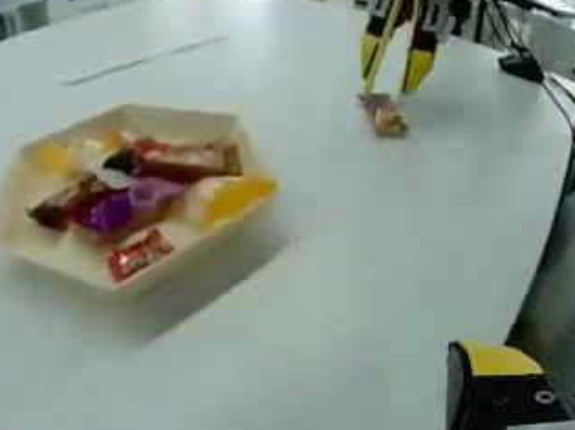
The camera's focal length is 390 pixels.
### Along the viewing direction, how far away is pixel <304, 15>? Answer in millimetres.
Approximately 816 mm.

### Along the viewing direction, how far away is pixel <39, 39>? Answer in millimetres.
Approximately 722 mm.

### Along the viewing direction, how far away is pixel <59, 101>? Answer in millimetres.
Approximately 424 mm.

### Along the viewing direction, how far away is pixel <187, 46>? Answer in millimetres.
Approximately 590 mm.

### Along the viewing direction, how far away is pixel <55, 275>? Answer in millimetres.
Approximately 216 mm.

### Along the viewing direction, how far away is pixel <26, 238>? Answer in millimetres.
Approximately 222 mm.

